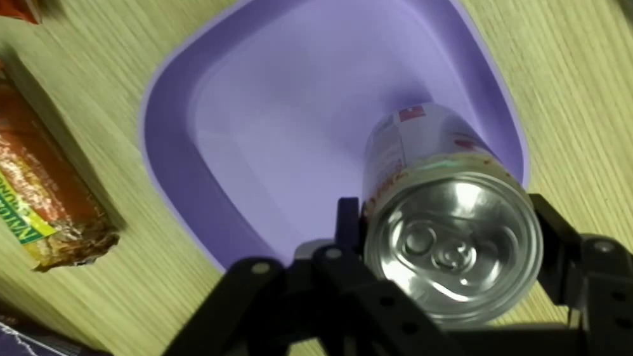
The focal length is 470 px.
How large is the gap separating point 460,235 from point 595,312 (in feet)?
0.155

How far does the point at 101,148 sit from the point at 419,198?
0.714ft

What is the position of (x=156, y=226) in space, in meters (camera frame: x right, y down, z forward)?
(-0.099, 0.030, 0.301)

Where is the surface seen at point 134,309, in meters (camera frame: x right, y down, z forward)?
(-0.122, 0.089, 0.326)

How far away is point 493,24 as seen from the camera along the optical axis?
9.51 inches

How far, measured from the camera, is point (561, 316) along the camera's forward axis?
0.316m

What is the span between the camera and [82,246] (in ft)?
0.927

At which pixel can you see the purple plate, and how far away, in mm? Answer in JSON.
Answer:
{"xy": [274, 96], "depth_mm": 262}

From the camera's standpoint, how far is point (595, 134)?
0.262 meters

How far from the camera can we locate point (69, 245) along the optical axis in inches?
10.96

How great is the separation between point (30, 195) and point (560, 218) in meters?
0.259

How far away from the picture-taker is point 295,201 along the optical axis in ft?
0.939

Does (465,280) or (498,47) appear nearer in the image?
(465,280)

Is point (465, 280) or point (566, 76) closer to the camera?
point (465, 280)

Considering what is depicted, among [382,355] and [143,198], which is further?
[143,198]

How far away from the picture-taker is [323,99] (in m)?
0.261

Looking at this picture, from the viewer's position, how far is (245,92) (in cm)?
26.2

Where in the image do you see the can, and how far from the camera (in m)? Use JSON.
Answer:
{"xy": [453, 247], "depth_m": 0.134}

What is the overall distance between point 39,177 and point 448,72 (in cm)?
22.8
